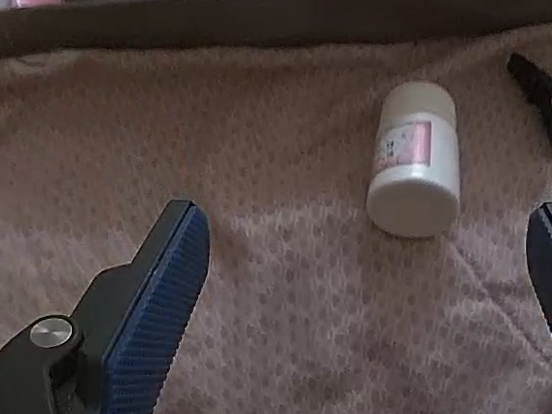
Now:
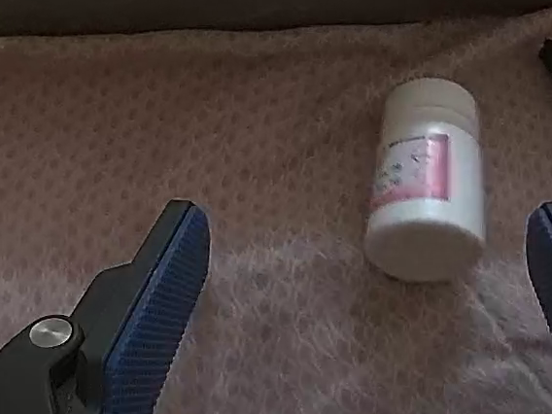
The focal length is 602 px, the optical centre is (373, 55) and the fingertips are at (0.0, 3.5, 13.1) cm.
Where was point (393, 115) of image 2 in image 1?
[388, 112]
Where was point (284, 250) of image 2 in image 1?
[304, 211]
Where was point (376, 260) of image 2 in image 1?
[376, 220]
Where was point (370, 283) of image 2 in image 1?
[372, 238]
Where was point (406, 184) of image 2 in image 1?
[398, 155]
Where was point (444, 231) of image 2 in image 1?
[429, 190]
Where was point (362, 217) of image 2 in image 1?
[365, 187]
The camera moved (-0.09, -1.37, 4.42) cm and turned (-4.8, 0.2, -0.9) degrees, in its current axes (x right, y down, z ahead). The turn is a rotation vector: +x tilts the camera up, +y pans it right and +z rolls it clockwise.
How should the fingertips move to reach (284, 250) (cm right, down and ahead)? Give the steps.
In image 1: (304, 211)
Lens distortion: small
With the camera's turn undone = (304, 211) rotated by (4.8, -0.2, 0.9) degrees = (301, 157)
Shift in y = 157 − 250 = -93 px
Pixels from centre = 157 − 55 = 102 px
Depth = (focal length × move down − pixels from centre × move ahead) ÷ shift = (602 × (-1.37) − 102 × 4.42) ÷ (-93) = (-824.74 − 450.84) ÷ (-93) = -1275.58 ÷ (-93) = 13.7 cm
Right of the camera ≈ -2.1 cm
Down from the camera ≈ 4.7 cm
Offset = (right, down, depth) − fingertips = (-2.1, 4.7, 13.7) − (0.0, 3.5, 13.1) = (-2.1, 1.2, 0.6) cm
Between the fingers? maybe
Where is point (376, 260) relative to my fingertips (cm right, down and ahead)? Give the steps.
In image 1: (376, 220)
Lens distortion: small
With the camera's turn undone = (376, 220) rotated by (4.8, -0.2, 0.9) degrees = (372, 167)
Shift in y = 167 − 260 = -93 px
Pixels from centre = 167 − 55 = 112 px
Depth = (focal length × move down − pixels from centre × move ahead) ÷ shift = (602 × (-1.37) − 112 × 4.42) ÷ (-93) = (-824.74 − 495.04) ÷ (-93) = -1319.78 ÷ (-93) = 14.2 cm
Right of the camera ≈ 0.1 cm
Down from the camera ≈ 5.1 cm
Offset = (right, down, depth) − fingertips = (0.1, 5.1, 14.2) − (0.0, 3.5, 13.1) = (0.1, 1.6, 1.1) cm
Between the fingers? no
